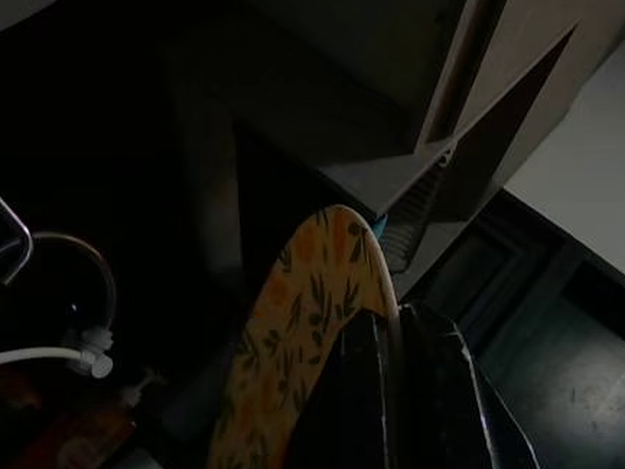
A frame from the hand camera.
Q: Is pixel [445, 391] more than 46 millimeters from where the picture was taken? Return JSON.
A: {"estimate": true}
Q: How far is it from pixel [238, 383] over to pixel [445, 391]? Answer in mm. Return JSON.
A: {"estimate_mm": 144}
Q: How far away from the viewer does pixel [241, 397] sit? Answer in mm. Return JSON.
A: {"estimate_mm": 204}
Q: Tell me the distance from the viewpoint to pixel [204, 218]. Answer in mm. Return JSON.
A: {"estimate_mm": 921}
